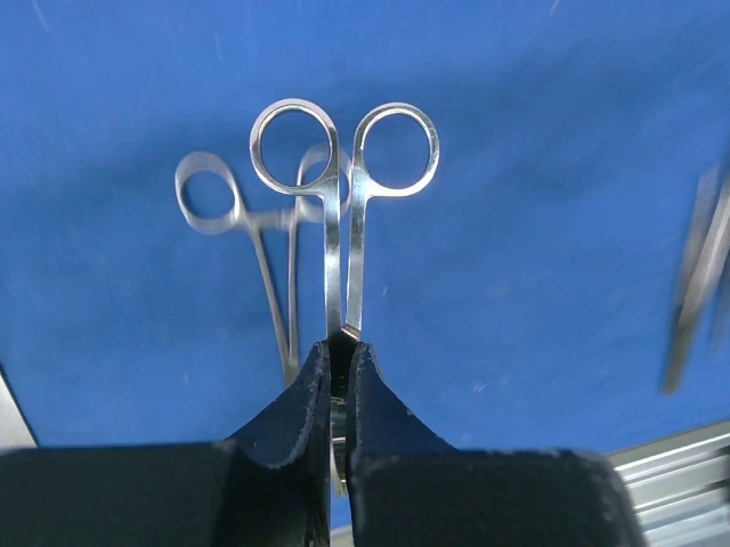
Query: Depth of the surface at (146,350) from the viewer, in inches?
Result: 7.9 inches
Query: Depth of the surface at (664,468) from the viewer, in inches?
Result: 11.3 inches
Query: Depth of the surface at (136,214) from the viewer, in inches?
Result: 7.0 inches
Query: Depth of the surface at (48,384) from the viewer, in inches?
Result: 7.9 inches
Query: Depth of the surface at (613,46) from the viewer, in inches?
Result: 7.1 inches
